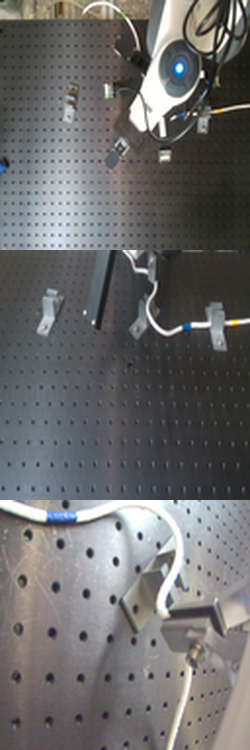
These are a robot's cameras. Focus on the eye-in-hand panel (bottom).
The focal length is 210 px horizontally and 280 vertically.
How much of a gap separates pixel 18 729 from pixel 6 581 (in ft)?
0.25

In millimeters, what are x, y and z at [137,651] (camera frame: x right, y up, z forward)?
(10, -17, 184)

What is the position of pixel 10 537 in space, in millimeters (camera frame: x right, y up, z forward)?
(-76, 44, 116)

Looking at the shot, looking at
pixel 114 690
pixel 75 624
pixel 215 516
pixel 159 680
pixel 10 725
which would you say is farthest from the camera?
pixel 215 516

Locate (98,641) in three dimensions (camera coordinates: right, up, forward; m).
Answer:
(-0.022, -0.009, 0.159)

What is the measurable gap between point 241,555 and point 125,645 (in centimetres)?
27.9

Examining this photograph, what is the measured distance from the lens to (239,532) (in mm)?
323

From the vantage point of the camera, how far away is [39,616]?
0.430 ft

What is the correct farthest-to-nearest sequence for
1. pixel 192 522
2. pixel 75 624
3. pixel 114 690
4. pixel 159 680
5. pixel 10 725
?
pixel 192 522, pixel 159 680, pixel 114 690, pixel 75 624, pixel 10 725

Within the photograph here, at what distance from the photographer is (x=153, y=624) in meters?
0.19

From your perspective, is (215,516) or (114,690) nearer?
(114,690)

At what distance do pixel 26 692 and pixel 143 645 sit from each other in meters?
0.11

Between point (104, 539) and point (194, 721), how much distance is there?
19.8cm

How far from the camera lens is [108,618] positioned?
16.4 cm

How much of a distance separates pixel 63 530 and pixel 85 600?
0.04 metres

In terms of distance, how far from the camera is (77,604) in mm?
148

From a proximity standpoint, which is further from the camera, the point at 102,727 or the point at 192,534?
the point at 192,534

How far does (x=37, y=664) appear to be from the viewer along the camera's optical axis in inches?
5.15

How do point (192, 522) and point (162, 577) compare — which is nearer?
point (162, 577)

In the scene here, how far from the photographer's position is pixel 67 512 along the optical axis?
0.14 meters

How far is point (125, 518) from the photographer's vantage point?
0.563 ft

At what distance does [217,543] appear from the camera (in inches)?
10.61

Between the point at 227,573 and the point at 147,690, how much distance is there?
0.20 meters
